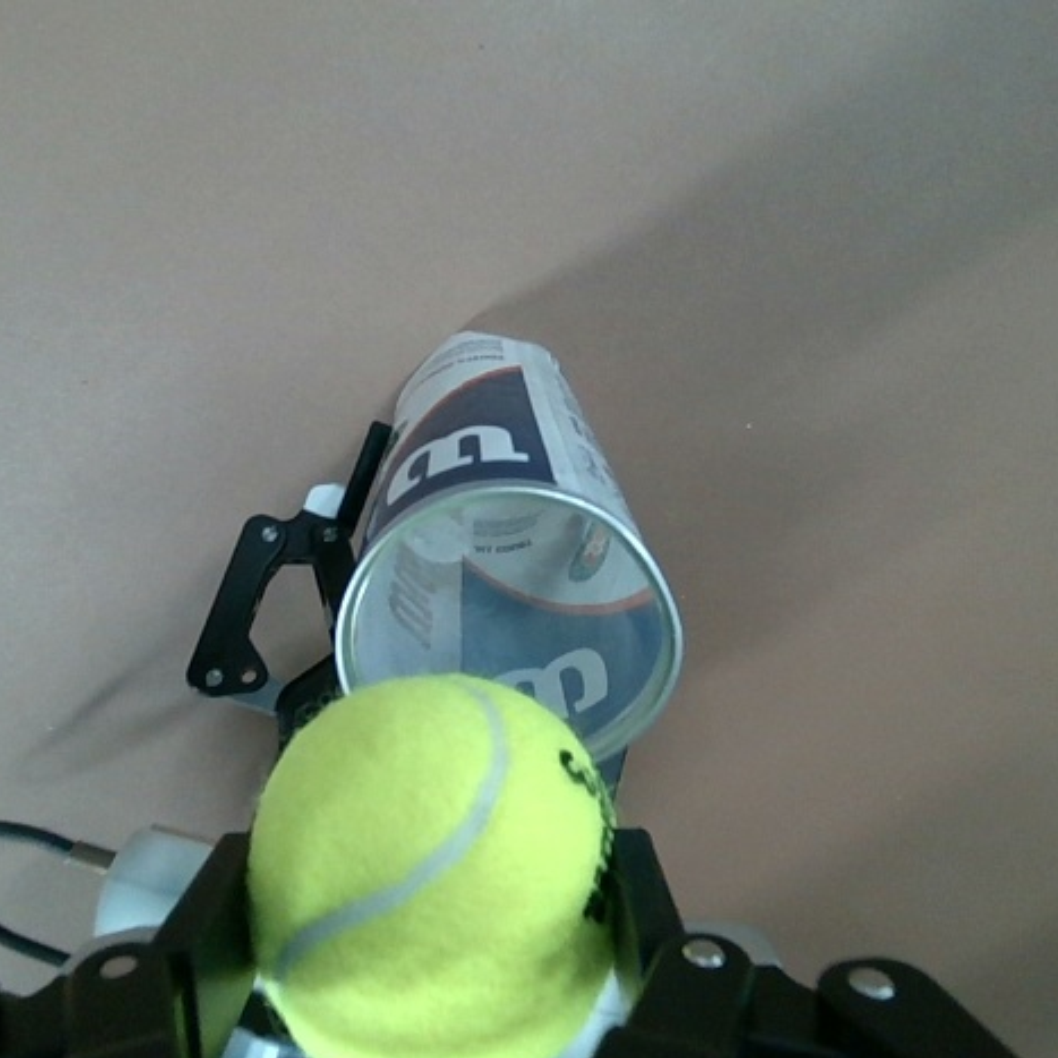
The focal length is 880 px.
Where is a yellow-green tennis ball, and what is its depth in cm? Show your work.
Location: (433, 832)
Endpoints: (248, 881), (601, 881)
Size in the image = 601 - 248 = 353 px
Physical size ≈ 5.6 cm
Distance from the camera = focal length × physical size / size in the image = 880 × 5.6 / 353 = 14.0 cm
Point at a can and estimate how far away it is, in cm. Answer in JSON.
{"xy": [519, 499], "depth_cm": 18.3}
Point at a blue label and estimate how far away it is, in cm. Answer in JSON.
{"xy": [479, 436], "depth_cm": 21.1}
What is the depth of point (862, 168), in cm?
34.7
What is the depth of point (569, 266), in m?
0.357
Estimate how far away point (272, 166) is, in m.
0.338
